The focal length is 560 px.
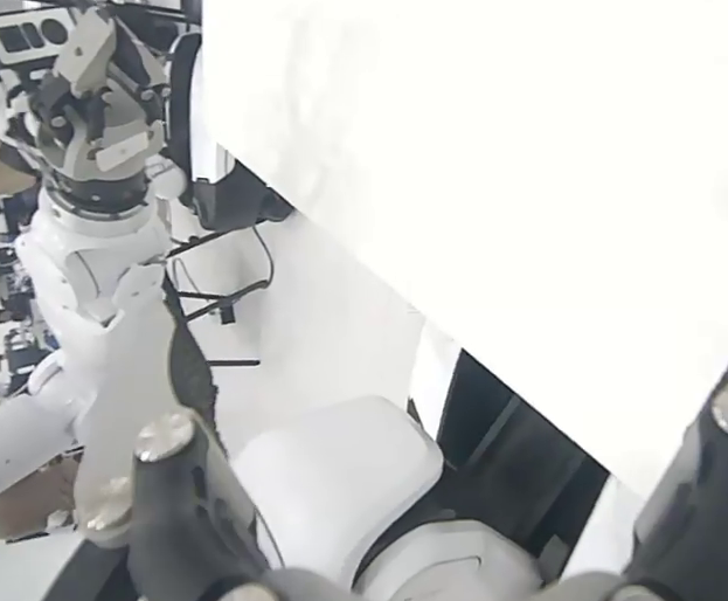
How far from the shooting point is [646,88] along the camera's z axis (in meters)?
0.222

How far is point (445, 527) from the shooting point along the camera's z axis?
589 mm

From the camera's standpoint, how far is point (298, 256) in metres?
2.442

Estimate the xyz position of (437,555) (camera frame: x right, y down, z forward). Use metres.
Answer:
(0.088, 0.266, 0.567)

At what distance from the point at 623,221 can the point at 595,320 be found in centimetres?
5.7

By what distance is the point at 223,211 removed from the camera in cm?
214.1

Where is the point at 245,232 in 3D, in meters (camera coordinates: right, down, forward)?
(-0.554, -0.380, 2.888)

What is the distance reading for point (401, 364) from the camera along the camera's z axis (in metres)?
1.950

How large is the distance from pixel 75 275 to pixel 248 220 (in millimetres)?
1829

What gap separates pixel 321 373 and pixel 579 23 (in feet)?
7.718

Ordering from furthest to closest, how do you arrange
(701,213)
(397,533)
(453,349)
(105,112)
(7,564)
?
1. (453,349)
2. (397,533)
3. (7,564)
4. (105,112)
5. (701,213)

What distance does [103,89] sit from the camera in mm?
364

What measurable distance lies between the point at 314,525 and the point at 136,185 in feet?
1.139

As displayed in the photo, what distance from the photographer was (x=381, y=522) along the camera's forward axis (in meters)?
0.544

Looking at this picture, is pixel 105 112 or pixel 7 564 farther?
pixel 7 564

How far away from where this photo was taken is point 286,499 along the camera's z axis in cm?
55.9

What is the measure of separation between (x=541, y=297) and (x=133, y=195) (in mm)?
337

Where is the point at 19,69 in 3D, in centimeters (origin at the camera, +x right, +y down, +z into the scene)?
(-23.3, -16.5, 40.8)

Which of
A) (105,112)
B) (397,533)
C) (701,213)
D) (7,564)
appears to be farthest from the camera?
(397,533)

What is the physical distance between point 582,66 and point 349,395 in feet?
7.159

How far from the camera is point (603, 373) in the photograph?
272 millimetres

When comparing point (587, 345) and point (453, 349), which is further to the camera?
point (453, 349)
